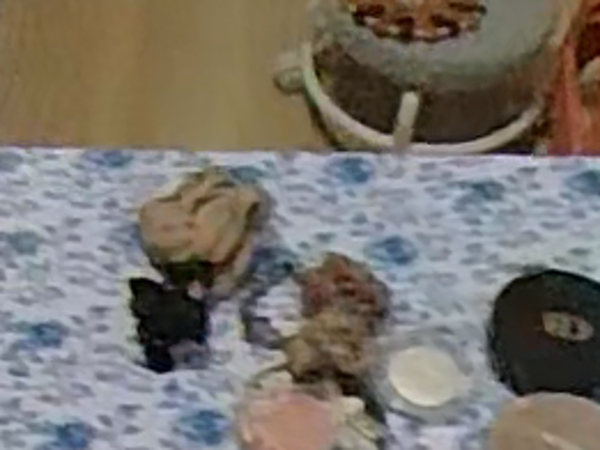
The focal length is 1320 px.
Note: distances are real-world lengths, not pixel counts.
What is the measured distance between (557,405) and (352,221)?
14.9 centimetres

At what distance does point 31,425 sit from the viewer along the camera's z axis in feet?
1.994

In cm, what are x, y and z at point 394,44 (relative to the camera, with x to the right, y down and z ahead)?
(9.7, -18.7, 137.7)

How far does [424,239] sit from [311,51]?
0.793 metres

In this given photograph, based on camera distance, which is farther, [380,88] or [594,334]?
[380,88]

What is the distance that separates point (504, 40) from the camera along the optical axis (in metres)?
1.368

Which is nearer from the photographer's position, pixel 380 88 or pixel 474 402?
pixel 474 402

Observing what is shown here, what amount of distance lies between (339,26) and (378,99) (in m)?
0.099

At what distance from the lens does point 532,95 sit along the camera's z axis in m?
1.384

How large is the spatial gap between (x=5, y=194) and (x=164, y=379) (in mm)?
145

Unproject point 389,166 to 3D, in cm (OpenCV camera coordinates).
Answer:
(4.8, -3.2, 72.6)

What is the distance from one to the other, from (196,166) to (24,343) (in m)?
0.143

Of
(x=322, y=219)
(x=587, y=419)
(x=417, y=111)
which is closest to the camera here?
(x=587, y=419)

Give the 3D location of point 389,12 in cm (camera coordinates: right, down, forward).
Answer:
(9.2, -22.0, 136.9)

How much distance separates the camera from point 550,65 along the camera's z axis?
135.5 centimetres

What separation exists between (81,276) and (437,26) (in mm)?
777

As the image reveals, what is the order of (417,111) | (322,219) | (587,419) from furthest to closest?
(417,111)
(322,219)
(587,419)

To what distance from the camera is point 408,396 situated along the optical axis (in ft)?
2.083

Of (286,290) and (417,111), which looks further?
(417,111)

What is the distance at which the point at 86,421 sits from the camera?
0.612 meters

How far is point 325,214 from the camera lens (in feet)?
2.314

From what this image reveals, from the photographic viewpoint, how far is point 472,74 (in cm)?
138.3

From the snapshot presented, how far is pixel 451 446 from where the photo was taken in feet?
2.028
